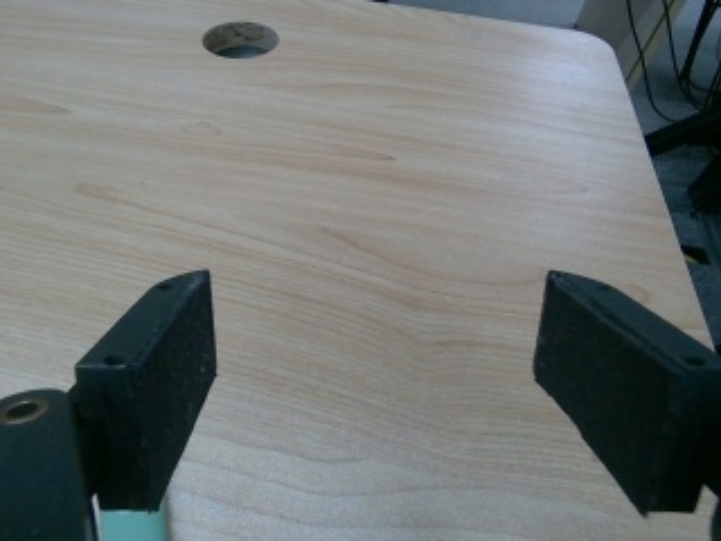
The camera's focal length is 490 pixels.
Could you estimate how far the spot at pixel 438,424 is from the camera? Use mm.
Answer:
approx. 165 millimetres
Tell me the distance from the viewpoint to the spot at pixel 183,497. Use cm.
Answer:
approx. 14.3 centimetres
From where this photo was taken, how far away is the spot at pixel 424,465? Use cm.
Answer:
approx. 15.6 centimetres
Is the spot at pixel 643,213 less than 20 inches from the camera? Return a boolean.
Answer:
true
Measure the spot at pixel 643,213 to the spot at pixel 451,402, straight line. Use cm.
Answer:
approx. 14.6 centimetres
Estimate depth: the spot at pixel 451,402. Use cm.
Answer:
approx. 17.0 centimetres
